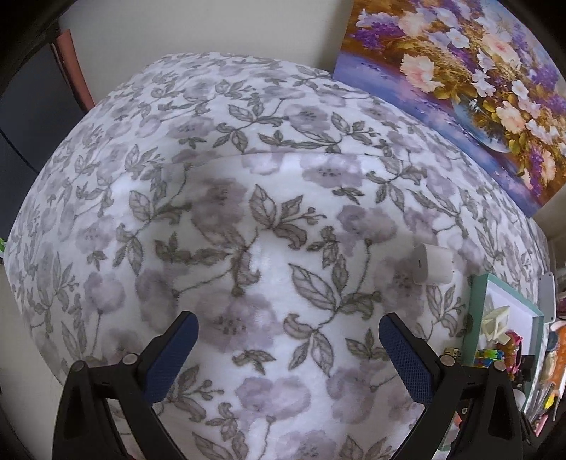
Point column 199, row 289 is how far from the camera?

18.5 centimeters

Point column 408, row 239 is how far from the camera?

22.1 centimeters

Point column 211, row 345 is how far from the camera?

17.0 centimeters

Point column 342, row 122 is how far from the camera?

27.5 centimeters

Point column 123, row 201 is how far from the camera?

20.5 centimeters

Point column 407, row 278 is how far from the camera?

20.6 centimeters

